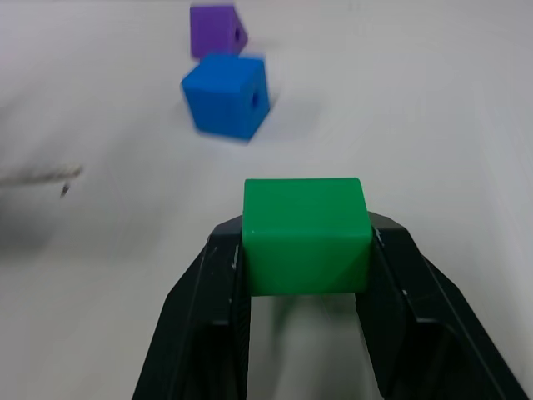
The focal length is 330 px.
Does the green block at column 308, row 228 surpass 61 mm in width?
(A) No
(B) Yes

(A) No

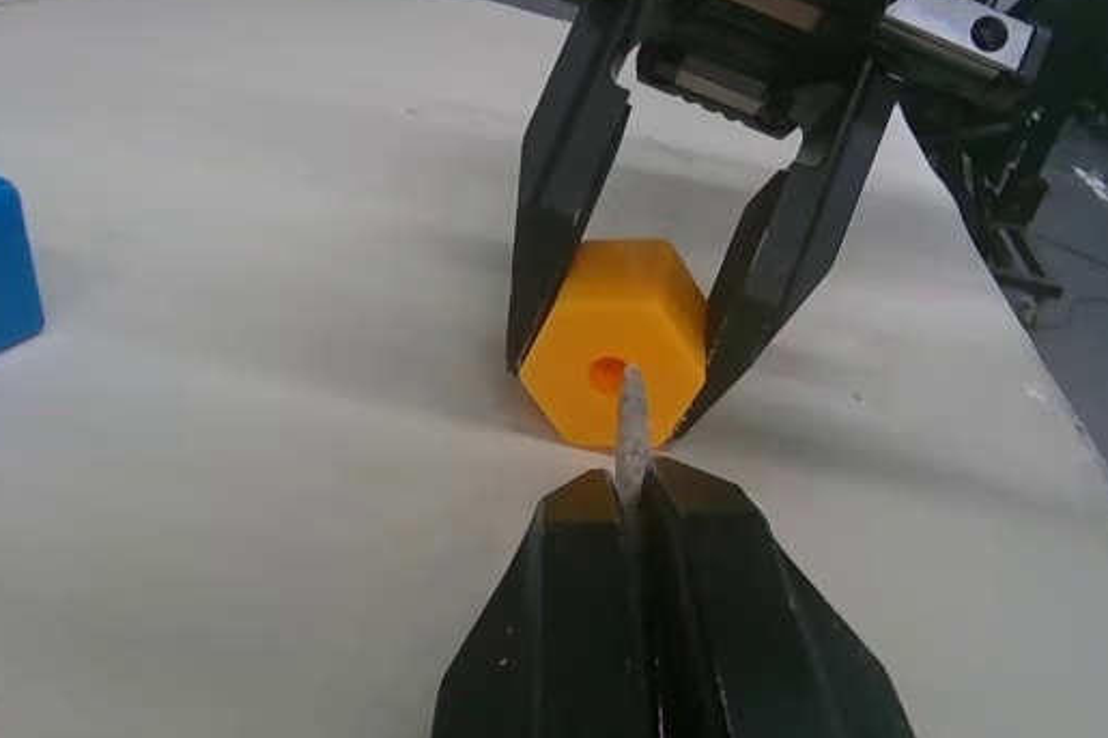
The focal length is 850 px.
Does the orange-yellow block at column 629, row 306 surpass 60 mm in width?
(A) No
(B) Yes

(A) No

